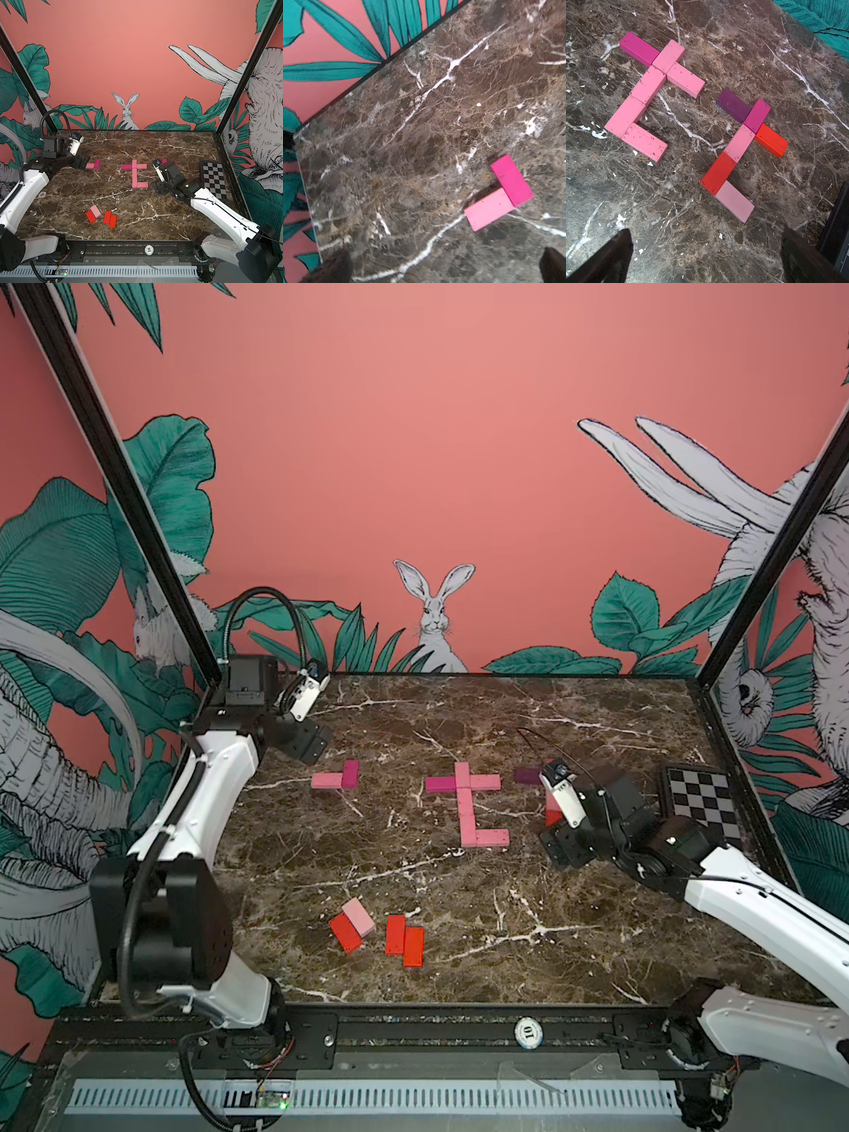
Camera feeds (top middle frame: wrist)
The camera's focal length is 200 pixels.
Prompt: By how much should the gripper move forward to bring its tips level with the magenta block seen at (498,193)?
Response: 14.5 centimetres

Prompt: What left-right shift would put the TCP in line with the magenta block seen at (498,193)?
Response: 7.2 centimetres to the right

